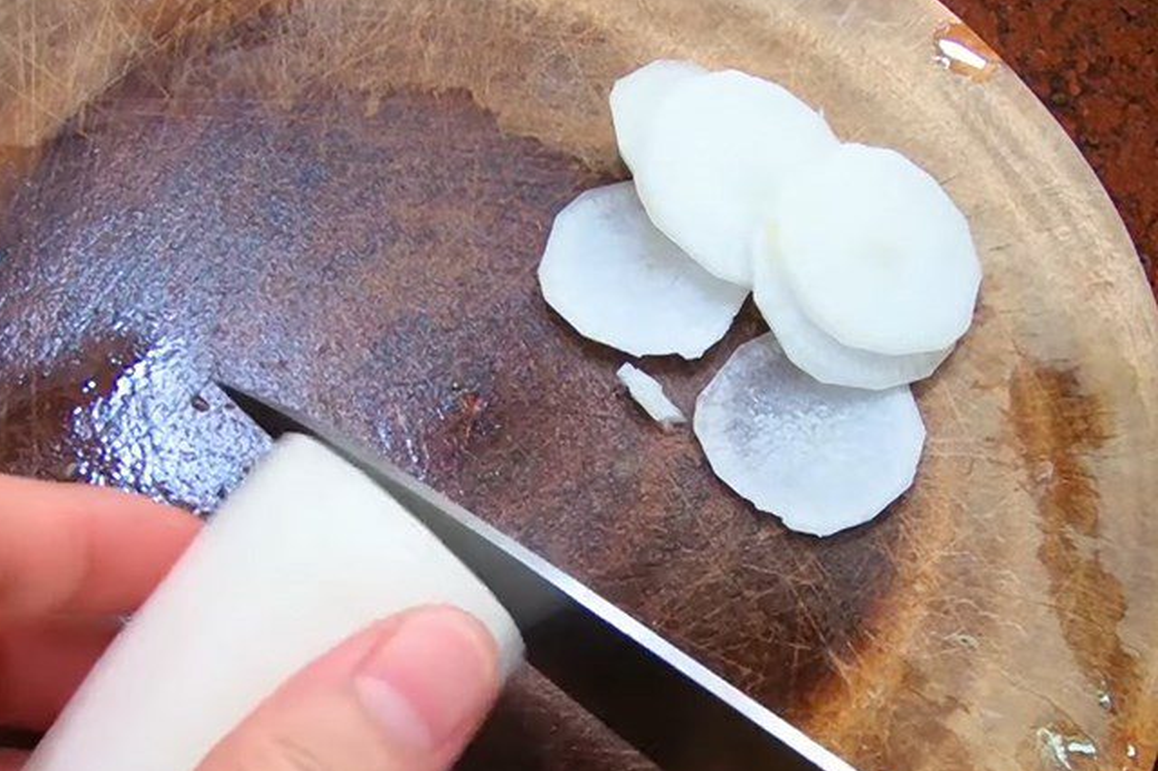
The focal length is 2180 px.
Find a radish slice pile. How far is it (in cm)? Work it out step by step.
Pixel: (804, 270)
Edge pixels: (619, 78), (909, 484)
Apparent size = √((909 − 619)² + (484 − 78)²) = 499 px
True size ≈ 8.3 cm
Depth = focal length × true size ÷ apparent size = 2180 × 8.3 ÷ 499 = 36.3 cm
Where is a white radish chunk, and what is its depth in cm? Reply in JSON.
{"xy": [225, 650], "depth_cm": 28.3}
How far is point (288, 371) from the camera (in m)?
0.37
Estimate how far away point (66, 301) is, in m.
0.37
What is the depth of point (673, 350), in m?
0.37
